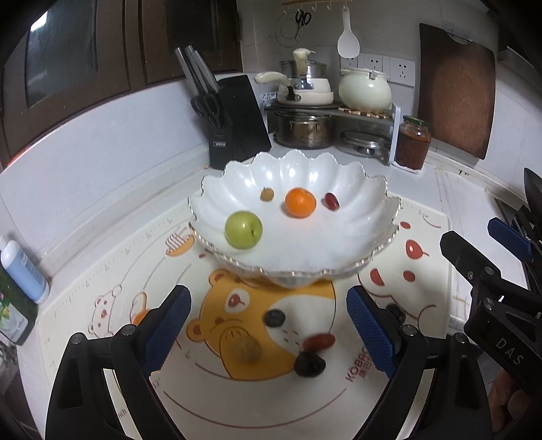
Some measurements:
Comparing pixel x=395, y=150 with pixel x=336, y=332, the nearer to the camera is pixel x=336, y=332.
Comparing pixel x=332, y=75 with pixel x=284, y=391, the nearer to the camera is pixel x=284, y=391.
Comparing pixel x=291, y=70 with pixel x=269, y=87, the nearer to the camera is pixel x=291, y=70.
